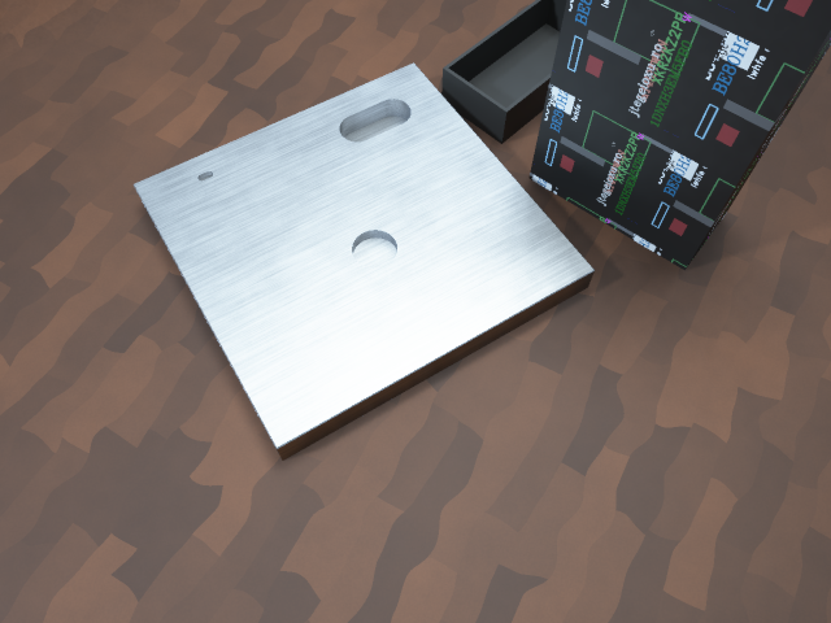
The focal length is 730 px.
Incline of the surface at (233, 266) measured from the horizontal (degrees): 0 deg
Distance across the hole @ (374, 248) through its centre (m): 0.022 metres
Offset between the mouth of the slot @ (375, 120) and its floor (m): 0.013 metres
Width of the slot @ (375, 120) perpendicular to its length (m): 0.019 metres
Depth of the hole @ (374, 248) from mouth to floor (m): 0.007 metres
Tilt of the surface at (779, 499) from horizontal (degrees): 0 deg
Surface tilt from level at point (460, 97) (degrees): 90 deg
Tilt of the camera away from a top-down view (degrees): 29 deg
